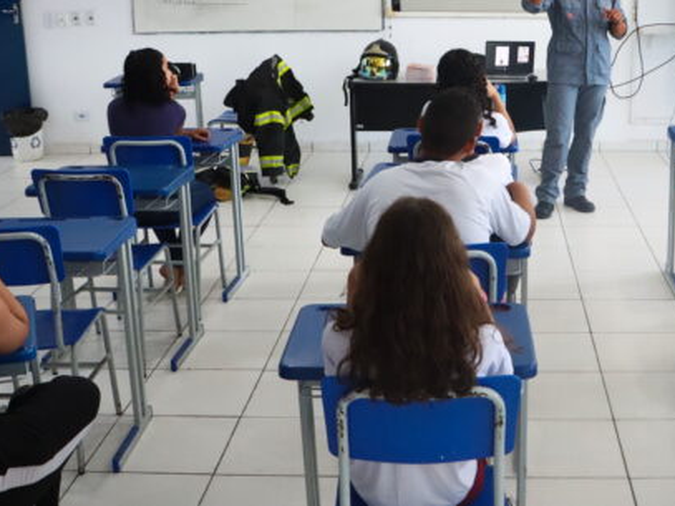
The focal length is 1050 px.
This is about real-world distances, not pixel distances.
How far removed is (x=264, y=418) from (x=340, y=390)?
159 cm

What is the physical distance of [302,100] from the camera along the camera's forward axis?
6.94m

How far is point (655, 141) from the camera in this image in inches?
304

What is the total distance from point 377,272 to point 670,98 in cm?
644

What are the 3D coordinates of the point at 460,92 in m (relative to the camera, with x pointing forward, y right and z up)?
(2.89, 0.34, 0.45)

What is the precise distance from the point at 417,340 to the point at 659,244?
376cm

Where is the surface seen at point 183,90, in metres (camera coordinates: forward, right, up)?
(6.68, -0.95, 1.01)

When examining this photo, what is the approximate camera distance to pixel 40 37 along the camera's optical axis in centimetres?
801

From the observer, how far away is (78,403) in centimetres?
244

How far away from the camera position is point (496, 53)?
6.59 m

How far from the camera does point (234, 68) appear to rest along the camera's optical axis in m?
7.93

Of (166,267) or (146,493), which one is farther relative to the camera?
(166,267)

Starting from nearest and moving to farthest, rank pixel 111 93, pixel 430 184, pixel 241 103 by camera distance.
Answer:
1. pixel 430 184
2. pixel 241 103
3. pixel 111 93

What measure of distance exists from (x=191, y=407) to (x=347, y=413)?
5.88ft

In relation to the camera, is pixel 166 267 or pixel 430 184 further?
pixel 166 267

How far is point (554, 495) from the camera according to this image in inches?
110

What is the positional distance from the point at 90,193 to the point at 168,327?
2.76 feet

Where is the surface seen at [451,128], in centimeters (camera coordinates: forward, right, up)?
(281, 31, 34)

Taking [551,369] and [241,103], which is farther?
[241,103]

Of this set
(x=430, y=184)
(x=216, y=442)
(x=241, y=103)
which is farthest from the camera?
(x=241, y=103)

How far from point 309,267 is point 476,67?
131 centimetres

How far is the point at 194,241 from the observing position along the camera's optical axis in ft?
14.4

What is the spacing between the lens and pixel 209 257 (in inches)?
206
